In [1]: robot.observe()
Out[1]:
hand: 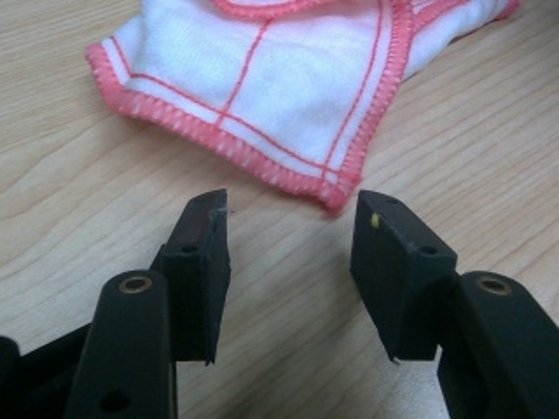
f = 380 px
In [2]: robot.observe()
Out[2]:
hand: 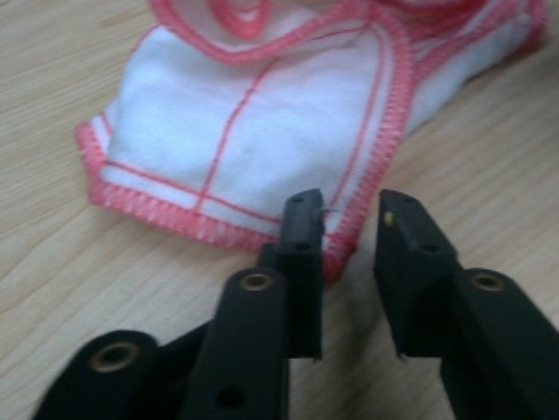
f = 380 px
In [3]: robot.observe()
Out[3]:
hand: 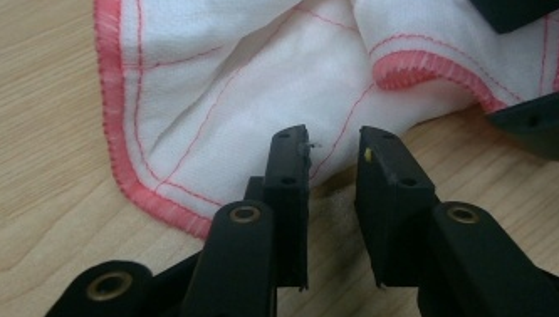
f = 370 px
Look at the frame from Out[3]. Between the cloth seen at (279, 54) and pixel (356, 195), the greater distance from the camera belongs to the cloth seen at (279, 54).
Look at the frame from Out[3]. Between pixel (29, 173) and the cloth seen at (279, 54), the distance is 3.8 inches.
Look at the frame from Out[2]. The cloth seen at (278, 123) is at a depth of 4.2 inches.
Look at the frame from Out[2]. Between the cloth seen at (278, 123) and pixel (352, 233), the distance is 1.5 inches.
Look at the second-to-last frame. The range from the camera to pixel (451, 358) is 2.6 inches.
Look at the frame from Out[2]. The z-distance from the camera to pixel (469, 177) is 4.6 inches.
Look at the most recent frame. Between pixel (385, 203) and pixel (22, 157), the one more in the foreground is pixel (385, 203).
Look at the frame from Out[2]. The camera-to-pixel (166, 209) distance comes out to 3.9 inches.
